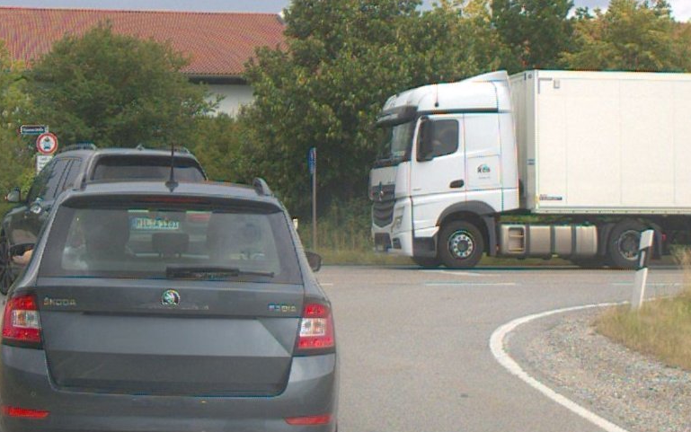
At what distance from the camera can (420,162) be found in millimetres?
30380

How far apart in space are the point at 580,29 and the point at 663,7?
250 centimetres

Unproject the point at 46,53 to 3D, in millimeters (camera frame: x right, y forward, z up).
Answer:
(-12386, 59251, 6429)

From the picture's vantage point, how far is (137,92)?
47.1 m

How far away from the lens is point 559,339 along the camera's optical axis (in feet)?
48.9

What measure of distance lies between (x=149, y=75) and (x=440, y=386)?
37.3 m

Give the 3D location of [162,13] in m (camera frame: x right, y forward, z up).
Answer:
(-8.91, 70.18, 9.47)

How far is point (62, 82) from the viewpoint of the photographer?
48164 millimetres

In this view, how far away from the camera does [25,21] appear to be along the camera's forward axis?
2604 inches

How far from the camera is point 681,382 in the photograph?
11887 millimetres

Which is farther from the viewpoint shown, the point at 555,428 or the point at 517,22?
the point at 517,22

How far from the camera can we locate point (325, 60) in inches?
1698

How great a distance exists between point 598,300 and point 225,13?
53308 mm

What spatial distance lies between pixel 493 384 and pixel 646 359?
2314 millimetres

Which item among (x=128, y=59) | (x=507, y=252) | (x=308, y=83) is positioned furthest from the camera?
(x=128, y=59)

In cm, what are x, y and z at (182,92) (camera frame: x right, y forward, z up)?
(-542, 4814, 391)

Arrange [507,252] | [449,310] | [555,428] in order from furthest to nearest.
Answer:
[507,252] → [449,310] → [555,428]

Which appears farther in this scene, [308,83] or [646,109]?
[308,83]

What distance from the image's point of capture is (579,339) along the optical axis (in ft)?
48.9

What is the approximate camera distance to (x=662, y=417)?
10384 mm

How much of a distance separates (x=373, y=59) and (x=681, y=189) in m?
11.9

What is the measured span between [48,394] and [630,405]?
5891 mm
